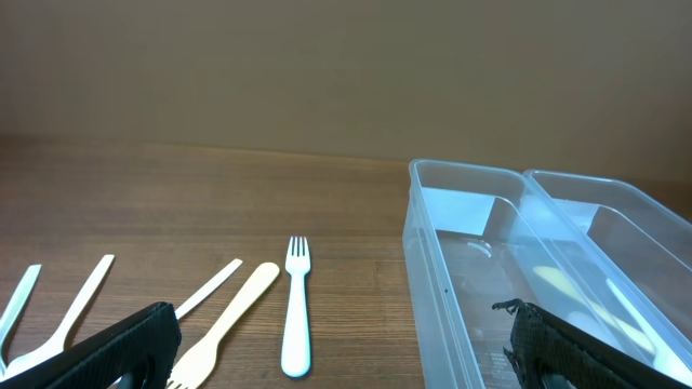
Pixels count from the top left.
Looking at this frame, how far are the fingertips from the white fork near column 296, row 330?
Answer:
Estimated at 21.6cm.
